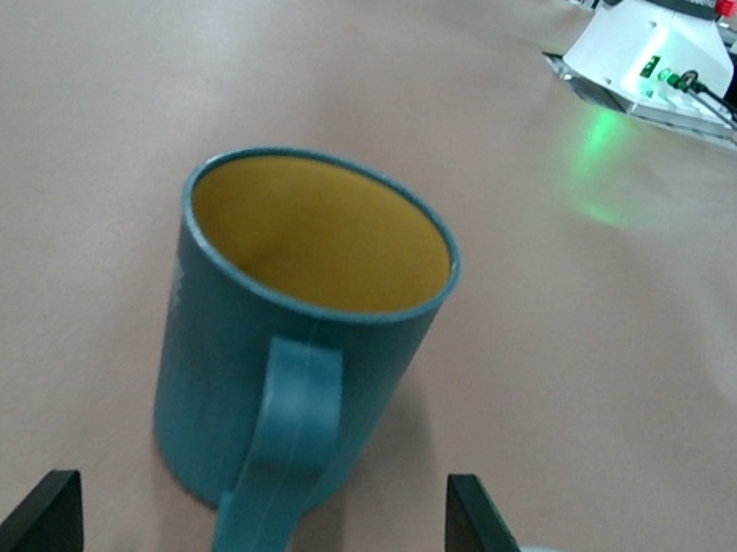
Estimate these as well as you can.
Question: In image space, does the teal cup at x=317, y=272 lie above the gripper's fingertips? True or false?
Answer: True.

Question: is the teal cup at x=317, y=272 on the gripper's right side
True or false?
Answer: True.

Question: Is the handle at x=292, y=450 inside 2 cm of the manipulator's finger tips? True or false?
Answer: False.

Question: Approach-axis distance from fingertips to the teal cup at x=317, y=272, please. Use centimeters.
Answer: Depth-wise, along the approach, the teal cup at x=317, y=272 lies in front of the fingers by 6.2 cm.

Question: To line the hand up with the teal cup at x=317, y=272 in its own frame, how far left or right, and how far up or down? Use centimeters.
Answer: The alignment correction needed for the teal cup at x=317, y=272 in the gripper's frame is 1.4 cm right and 5.0 cm up.

